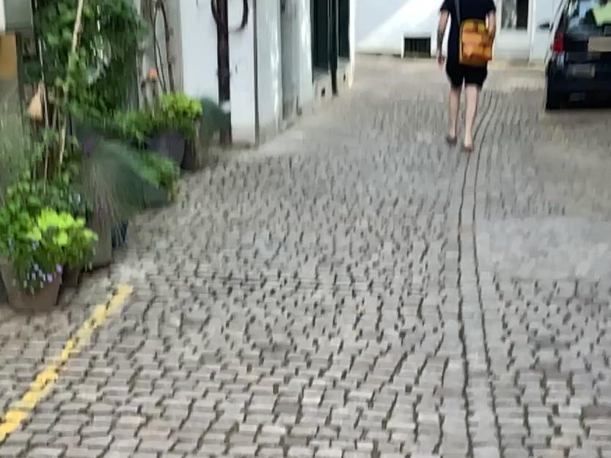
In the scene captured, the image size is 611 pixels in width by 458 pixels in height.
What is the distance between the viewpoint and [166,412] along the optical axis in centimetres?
402

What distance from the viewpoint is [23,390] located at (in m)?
4.22

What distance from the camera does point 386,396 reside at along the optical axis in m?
4.21

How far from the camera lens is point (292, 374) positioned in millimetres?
4442
